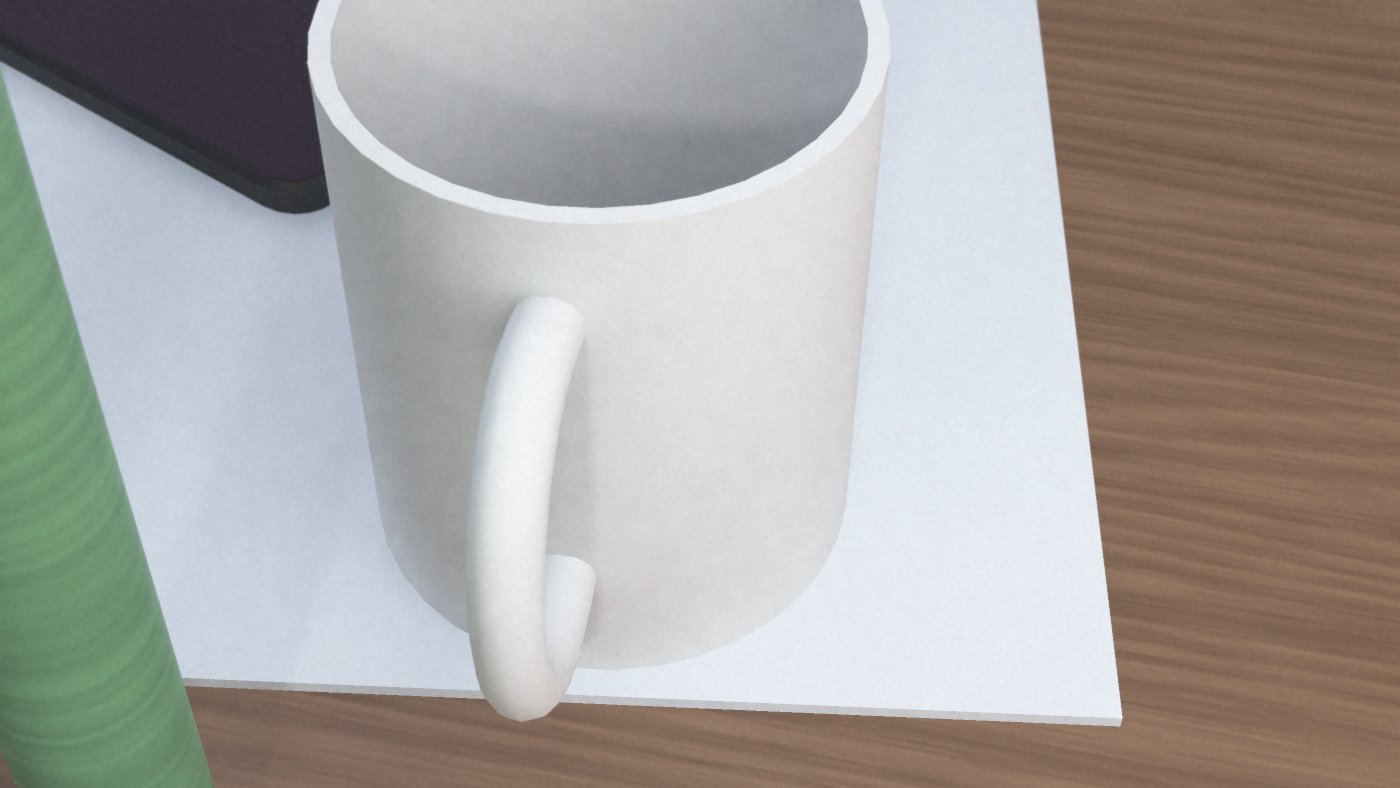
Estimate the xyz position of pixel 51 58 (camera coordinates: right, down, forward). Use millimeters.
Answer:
(-132, -68, 409)

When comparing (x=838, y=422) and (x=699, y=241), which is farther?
(x=838, y=422)

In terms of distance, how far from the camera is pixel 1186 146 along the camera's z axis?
0.41 m

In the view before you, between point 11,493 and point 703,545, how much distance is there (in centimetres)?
11.3

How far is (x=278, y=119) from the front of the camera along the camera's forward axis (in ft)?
1.30

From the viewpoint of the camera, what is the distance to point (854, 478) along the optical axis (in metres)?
0.34

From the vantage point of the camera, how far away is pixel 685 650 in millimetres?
316

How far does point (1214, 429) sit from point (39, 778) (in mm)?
207

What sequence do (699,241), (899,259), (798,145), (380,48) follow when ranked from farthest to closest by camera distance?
(899,259) → (798,145) → (380,48) → (699,241)

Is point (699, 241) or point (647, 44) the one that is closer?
point (699, 241)

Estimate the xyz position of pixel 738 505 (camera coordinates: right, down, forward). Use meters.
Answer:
(0.006, 0.016, 0.296)

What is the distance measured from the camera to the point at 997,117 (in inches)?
16.25

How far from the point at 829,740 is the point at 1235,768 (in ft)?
0.20

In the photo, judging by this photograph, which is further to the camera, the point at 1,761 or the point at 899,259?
the point at 899,259

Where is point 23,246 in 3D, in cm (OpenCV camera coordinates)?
(-6.7, -1.5, 19.9)

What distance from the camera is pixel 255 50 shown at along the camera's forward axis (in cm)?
41.2

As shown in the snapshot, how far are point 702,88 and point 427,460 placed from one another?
78mm

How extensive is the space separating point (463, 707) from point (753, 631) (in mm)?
47

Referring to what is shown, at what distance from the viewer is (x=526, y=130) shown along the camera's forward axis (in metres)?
0.33

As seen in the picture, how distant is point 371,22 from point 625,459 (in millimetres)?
74

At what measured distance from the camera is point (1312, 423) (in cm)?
35.8

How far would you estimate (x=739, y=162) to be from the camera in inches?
13.09

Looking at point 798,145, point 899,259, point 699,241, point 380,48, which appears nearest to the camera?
point 699,241
